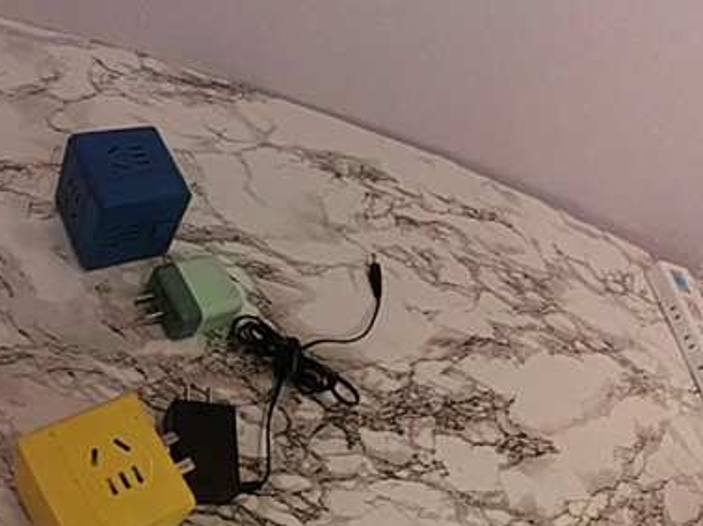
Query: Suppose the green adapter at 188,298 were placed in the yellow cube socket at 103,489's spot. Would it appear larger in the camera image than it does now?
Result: yes
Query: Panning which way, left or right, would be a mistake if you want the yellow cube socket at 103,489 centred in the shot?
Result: right
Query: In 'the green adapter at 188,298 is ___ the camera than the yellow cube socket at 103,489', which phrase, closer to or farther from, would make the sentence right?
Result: farther from
